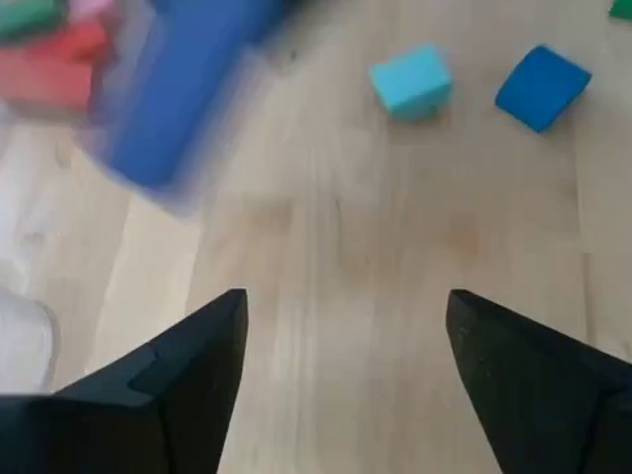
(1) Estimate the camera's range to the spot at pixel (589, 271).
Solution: approx. 7.7 inches
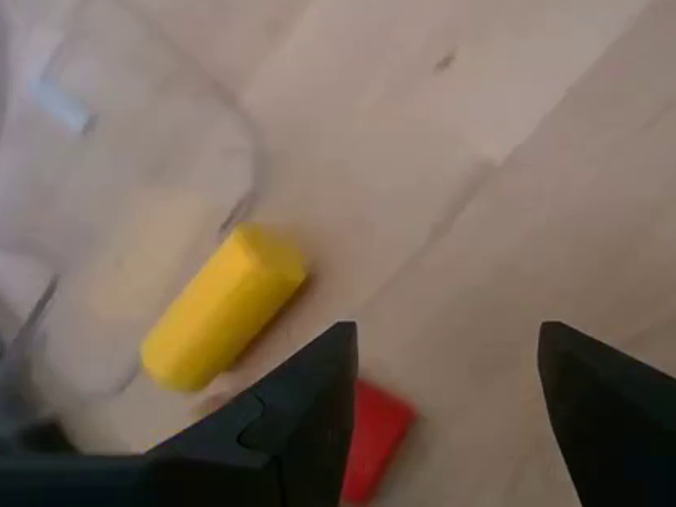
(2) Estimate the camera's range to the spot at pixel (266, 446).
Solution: approx. 2.4 inches
